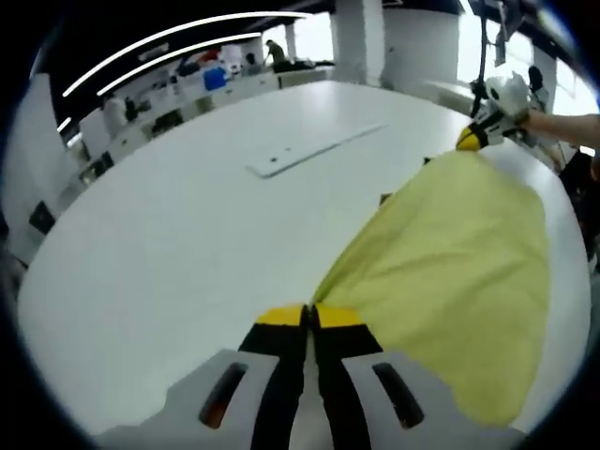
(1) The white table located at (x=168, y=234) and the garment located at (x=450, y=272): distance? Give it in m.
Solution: Approx. 0.29 m.
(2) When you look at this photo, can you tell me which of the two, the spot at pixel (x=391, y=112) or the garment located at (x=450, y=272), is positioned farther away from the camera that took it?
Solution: The spot at pixel (x=391, y=112).
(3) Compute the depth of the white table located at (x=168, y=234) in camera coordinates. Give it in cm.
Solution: Approx. 19 cm.
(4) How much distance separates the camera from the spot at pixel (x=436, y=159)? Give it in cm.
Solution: Approx. 25 cm.
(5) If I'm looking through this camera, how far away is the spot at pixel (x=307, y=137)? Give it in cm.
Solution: Approx. 33 cm.
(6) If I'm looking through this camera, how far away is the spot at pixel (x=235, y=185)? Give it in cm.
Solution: Approx. 25 cm.
